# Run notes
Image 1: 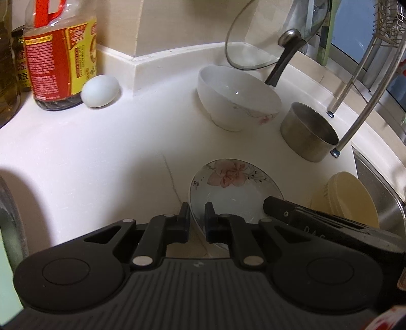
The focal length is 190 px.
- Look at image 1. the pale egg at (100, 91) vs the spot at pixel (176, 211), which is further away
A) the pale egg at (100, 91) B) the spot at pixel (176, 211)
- A
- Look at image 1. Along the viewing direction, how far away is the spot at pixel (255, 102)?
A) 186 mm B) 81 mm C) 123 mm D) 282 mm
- D
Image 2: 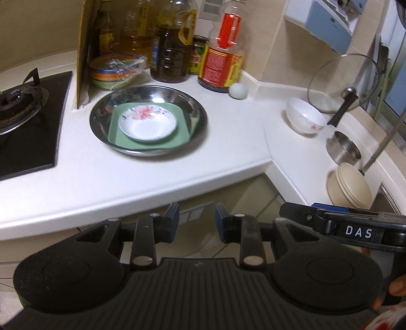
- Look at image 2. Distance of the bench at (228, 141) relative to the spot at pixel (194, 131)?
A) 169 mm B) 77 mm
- B
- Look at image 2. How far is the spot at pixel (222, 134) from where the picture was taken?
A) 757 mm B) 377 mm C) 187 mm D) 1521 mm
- B
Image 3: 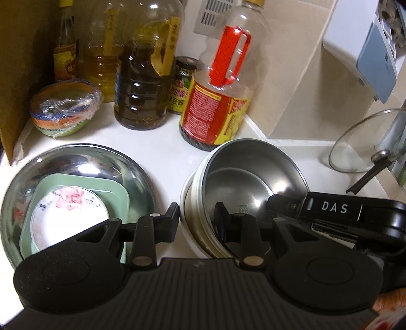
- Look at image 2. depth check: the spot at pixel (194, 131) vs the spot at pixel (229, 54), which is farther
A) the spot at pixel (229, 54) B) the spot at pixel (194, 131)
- A
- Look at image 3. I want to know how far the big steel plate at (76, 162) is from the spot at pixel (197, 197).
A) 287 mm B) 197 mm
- B
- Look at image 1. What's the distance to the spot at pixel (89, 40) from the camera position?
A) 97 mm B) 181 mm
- B
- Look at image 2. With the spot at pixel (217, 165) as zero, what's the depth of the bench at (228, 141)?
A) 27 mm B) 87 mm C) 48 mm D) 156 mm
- C
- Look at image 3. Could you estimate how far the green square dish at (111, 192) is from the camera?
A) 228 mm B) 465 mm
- A
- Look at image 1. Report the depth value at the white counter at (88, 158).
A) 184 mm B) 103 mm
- A
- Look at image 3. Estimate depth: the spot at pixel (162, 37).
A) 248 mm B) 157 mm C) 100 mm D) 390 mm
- A
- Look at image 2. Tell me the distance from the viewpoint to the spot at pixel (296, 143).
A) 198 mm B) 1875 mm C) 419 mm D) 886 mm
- C
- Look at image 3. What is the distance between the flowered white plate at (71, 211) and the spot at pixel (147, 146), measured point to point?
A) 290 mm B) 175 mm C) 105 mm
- B
